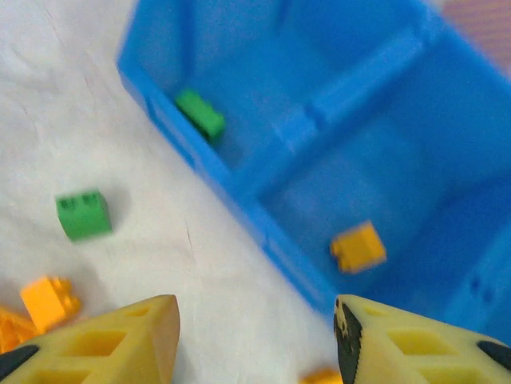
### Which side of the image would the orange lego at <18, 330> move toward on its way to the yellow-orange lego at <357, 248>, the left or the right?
Right

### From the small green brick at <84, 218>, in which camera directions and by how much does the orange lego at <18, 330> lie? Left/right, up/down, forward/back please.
Left: 0.031 m, down: 0.076 m, back: 0.029 m

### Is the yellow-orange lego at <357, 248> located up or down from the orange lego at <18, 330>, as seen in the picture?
Up

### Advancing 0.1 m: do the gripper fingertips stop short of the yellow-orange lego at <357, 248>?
Yes

